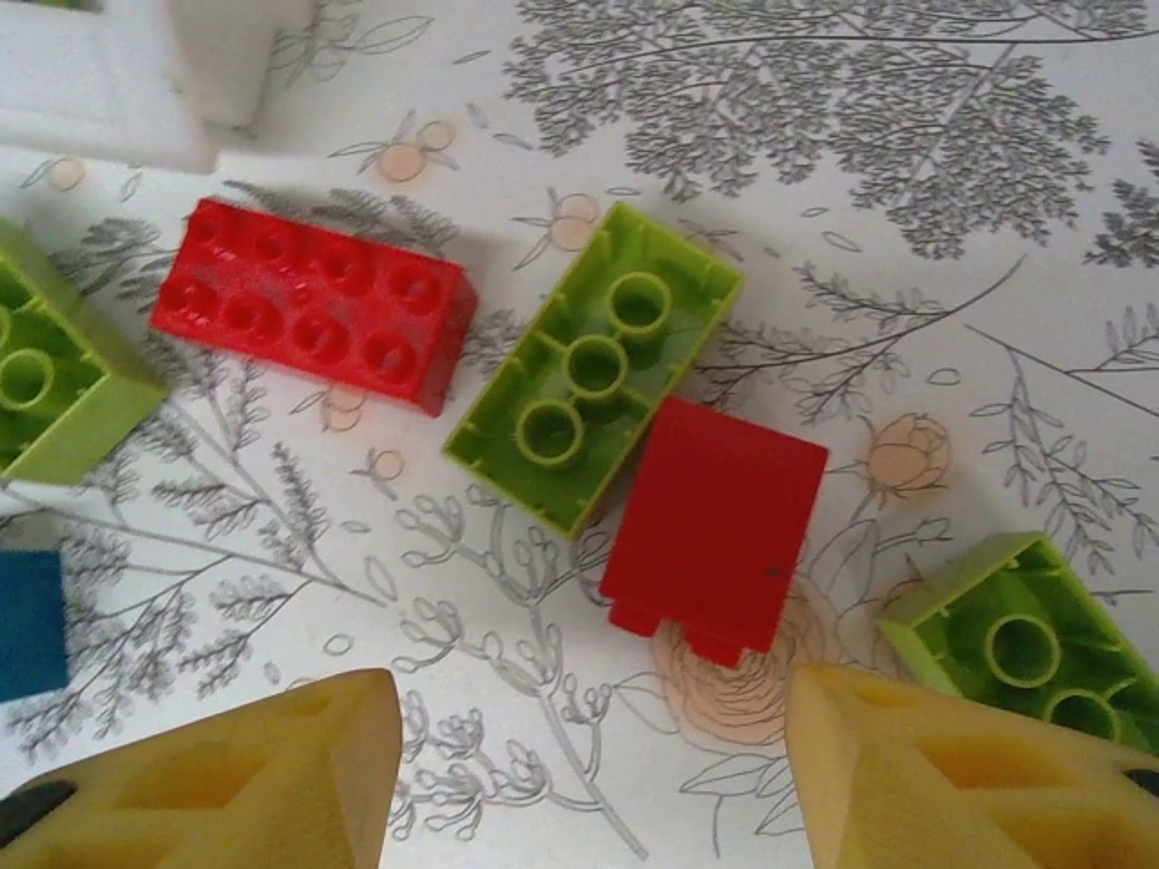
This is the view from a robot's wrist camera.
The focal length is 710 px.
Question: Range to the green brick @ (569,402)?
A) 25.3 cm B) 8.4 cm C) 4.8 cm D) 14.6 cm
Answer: D) 14.6 cm

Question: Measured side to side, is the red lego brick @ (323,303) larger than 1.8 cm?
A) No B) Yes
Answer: B) Yes

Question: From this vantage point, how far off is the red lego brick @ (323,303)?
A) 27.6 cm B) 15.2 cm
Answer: B) 15.2 cm

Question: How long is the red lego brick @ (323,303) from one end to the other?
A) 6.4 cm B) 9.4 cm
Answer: A) 6.4 cm

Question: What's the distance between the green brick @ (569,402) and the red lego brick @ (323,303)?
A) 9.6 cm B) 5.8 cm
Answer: B) 5.8 cm

